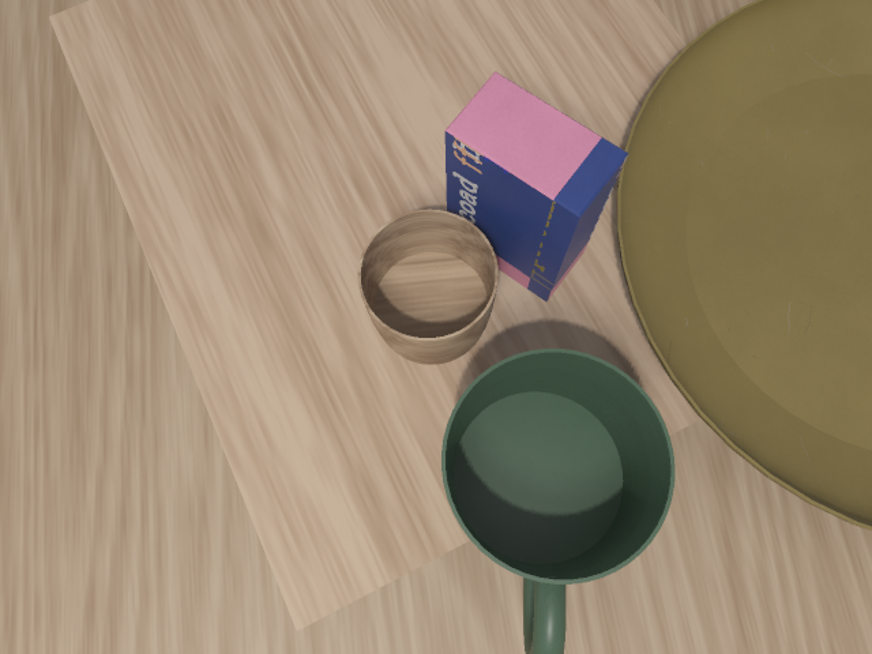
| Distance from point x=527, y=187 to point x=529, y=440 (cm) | 10.1 |
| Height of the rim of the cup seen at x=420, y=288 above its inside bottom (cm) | 3.5 |
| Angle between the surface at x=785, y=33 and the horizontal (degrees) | 29 |
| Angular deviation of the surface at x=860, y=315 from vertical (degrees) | 90 |
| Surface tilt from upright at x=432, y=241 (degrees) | 3 |
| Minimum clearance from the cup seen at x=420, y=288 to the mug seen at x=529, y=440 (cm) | 1.9 |
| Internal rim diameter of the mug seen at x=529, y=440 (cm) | 6.9 |
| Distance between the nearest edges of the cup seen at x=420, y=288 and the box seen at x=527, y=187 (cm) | 0.6 |
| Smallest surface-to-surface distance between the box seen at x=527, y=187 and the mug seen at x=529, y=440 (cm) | 3.6 |
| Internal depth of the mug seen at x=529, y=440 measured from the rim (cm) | 5.3 |
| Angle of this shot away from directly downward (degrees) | 17 |
